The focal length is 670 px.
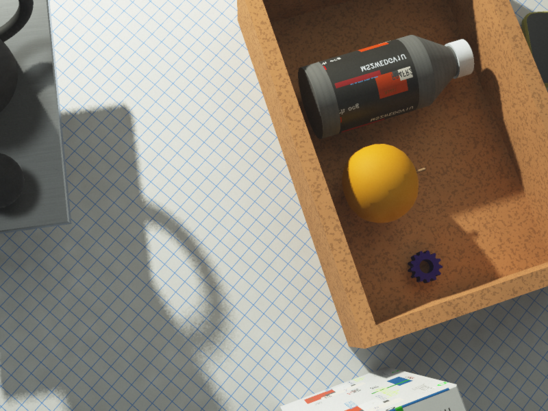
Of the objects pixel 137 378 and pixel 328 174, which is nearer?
pixel 137 378

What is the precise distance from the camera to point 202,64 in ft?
1.918

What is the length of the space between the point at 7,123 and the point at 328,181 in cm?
25.8

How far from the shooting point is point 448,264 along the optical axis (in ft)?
1.833

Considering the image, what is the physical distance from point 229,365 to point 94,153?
0.211 metres

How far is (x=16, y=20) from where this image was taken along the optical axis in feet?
1.600

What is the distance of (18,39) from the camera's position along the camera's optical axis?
51.3cm

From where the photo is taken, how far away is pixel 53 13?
0.587 meters

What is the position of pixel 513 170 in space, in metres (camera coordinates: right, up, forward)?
(0.207, 0.031, 0.577)

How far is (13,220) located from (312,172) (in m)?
0.222

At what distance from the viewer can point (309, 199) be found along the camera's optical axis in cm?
50.7

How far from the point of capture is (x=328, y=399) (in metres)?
0.480

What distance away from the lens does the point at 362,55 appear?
0.531 meters

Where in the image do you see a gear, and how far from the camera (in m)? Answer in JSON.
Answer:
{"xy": [431, 264], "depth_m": 0.550}

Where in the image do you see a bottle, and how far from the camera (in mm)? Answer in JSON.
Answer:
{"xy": [379, 82], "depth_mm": 523}

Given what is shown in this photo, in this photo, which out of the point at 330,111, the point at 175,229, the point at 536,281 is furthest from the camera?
the point at 175,229

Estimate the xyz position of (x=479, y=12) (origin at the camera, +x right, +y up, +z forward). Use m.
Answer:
(0.170, 0.160, 0.553)

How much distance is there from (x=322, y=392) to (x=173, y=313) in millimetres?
136

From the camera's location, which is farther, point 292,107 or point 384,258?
point 384,258
